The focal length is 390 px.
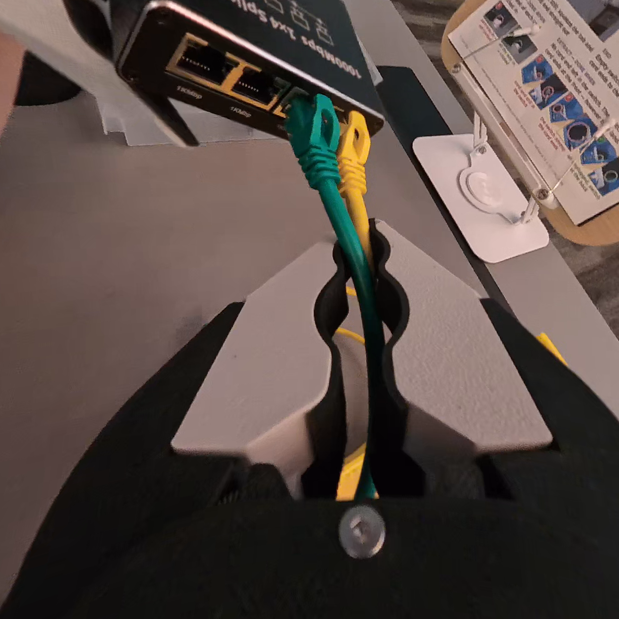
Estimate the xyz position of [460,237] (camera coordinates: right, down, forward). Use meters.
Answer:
(0.210, -0.101, 0.506)

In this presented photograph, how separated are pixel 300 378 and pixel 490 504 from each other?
3.9cm

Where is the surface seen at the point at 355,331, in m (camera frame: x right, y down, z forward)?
(0.052, 0.021, 0.412)

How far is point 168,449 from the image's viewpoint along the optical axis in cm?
7.2

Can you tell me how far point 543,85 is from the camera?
36.0 centimetres

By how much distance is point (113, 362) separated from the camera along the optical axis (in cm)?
35.0

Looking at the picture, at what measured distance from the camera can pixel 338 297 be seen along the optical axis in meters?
0.11

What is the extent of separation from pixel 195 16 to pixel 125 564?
11.1cm

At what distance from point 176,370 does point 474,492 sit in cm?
5.9

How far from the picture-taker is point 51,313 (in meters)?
0.35

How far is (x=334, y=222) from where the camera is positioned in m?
0.12

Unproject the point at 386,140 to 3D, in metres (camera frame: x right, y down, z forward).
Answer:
(0.116, -0.252, 0.540)

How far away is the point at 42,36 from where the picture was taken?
115mm

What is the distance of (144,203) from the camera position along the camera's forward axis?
0.41 metres

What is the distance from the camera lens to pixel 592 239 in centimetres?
35.6

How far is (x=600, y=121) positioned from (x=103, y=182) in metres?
0.50
